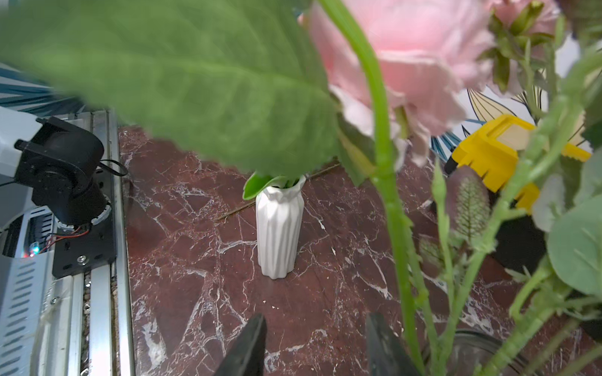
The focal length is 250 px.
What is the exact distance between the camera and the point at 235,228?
1.500 feet

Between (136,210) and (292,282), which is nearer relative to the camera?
(292,282)

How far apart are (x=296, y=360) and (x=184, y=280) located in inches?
7.63

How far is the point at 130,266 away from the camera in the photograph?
0.397 metres

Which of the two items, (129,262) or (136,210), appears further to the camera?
(136,210)

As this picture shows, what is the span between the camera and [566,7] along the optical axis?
62 millimetres

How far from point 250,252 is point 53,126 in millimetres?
308

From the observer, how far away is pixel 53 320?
34.2 centimetres

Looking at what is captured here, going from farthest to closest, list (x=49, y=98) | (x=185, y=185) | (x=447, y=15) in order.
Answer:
1. (x=49, y=98)
2. (x=185, y=185)
3. (x=447, y=15)

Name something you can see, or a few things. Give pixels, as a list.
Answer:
- clear glass vase (467, 351)

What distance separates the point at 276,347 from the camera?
1.122ft

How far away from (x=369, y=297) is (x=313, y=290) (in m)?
0.088

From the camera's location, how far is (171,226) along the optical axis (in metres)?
0.448

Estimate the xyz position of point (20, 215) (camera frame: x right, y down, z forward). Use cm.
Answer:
(-45.1, 4.1, 43.5)

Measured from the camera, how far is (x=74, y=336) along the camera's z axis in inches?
13.16

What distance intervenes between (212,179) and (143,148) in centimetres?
18.0

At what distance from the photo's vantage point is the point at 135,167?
532mm

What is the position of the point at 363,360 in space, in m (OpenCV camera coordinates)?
(0.084, 0.215, 0.340)
